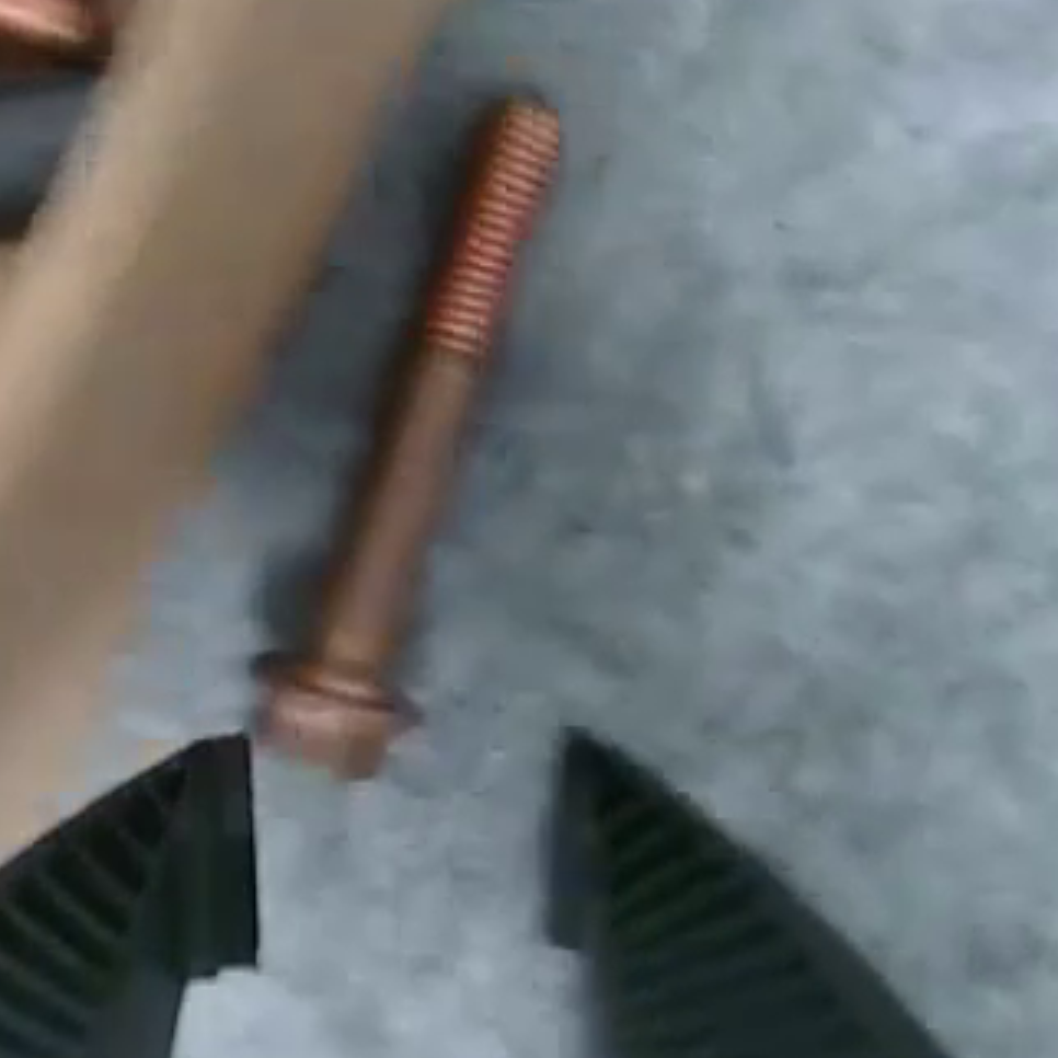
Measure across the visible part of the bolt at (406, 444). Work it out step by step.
True span ≈ 7.4 cm
Edges: (318, 765), (501, 103)
Span in the image = √((501 − 318)² + (765 − 103)²) = 687 px
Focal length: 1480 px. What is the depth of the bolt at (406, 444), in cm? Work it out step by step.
Distance = focal length × true span / span in the image = 1480 × 7.4 / 687 = 15.9 cm
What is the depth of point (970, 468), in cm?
16.0
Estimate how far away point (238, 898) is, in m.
0.121
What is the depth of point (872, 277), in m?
0.160
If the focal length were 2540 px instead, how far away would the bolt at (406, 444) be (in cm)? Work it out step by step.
Distance = focal length × true span / span in the image = 2540 × 7.4 / 687 = 27.4 cm
